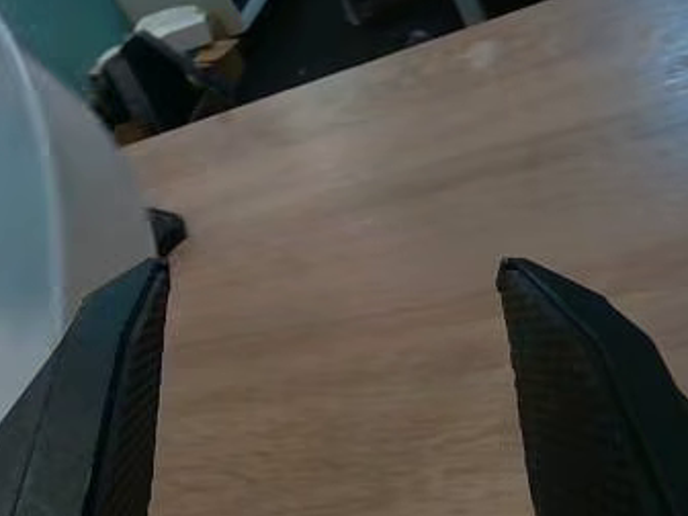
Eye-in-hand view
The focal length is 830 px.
Query: Which one is closer up, pixel (328, 508) or pixel (496, 115)?
Result: pixel (328, 508)
Query: Not the pixel distance, the real one: how far is pixel (326, 490) from pixel (312, 447)?
Result: 20 mm
Query: How far back from the lens is pixel (312, 447)?
Result: 293 mm
Query: Along the viewing direction, how far away is pixel (553, 304)?
Result: 94 mm
Query: How far away from the viewer does pixel (422, 465) sit?
Result: 265 mm
Query: Which is nearest the camera out of pixel (326, 490) and pixel (547, 107)?
Result: pixel (326, 490)
Query: Length of the straight line joining pixel (547, 107) and pixel (496, 115)?
Result: 25 mm
